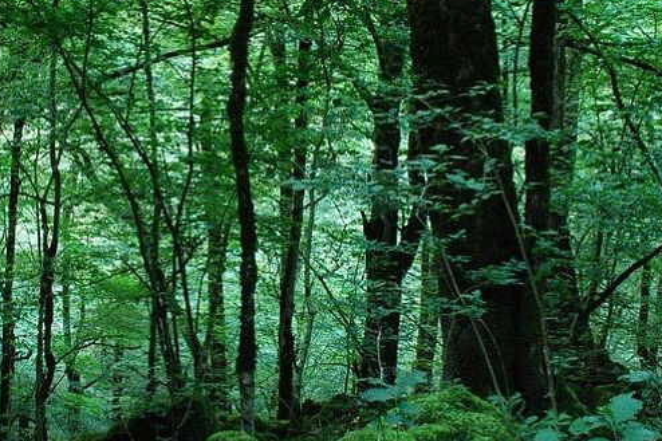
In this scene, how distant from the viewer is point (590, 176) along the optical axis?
35.8 feet

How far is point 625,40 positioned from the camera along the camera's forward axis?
10182mm

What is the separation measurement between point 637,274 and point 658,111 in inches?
177

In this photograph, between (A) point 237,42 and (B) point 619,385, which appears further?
(B) point 619,385

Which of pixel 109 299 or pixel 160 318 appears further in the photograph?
pixel 109 299

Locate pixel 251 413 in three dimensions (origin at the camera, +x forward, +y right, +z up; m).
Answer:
(6.62, -0.56, -1.31)

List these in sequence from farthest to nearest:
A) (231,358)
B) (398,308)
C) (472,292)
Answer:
(231,358) → (398,308) → (472,292)

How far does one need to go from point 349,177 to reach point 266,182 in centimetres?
315

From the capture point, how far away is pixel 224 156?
28.7 ft

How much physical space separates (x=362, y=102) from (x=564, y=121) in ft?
11.2

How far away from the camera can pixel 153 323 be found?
333 inches

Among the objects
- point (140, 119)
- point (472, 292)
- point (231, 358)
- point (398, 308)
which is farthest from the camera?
point (231, 358)

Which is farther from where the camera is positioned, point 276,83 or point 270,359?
point 270,359

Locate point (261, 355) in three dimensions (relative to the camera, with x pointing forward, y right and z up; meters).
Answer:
(13.06, -0.96, -1.82)

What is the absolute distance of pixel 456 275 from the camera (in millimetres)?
6752

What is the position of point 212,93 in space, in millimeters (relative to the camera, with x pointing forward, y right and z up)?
(9372, -1178, 1260)

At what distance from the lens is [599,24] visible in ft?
31.8

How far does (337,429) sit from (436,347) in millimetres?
1728

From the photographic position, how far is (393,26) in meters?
9.46

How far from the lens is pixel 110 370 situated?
13085mm

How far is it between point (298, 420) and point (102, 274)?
236cm

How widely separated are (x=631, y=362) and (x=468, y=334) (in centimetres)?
711

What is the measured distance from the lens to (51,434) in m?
13.3
